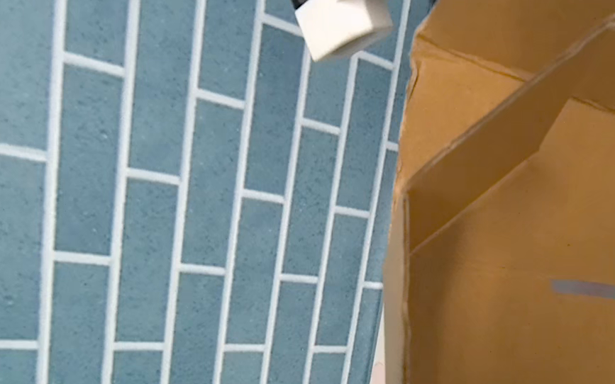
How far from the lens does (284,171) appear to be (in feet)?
1.404

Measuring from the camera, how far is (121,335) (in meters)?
0.397

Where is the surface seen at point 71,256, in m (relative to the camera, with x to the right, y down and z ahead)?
(-0.165, 0.048, 0.384)

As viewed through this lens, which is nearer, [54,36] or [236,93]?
[54,36]

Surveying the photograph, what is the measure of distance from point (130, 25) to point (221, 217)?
0.137 metres

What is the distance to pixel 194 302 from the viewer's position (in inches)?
16.21

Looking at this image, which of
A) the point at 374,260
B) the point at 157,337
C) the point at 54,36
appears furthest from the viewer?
the point at 374,260

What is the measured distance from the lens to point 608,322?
141mm

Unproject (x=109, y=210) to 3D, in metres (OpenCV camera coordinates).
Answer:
(-0.140, 0.018, 0.390)

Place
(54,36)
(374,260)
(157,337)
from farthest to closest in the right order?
(374,260) → (157,337) → (54,36)

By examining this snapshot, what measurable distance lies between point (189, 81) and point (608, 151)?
31.5 cm

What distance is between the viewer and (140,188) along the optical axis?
395 mm

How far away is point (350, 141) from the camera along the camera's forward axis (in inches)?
17.50

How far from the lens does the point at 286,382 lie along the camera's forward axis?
441 mm

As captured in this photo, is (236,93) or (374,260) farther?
(374,260)

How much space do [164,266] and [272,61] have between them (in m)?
0.174

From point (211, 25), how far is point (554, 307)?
335 millimetres

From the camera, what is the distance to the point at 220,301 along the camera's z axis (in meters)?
0.418

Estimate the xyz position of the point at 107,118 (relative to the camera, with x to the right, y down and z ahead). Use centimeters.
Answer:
(-13.5, -4.3, 38.7)

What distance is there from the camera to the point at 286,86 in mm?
423

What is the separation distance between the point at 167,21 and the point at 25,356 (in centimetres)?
24.7

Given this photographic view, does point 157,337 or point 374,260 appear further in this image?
point 374,260

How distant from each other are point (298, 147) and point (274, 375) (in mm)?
193
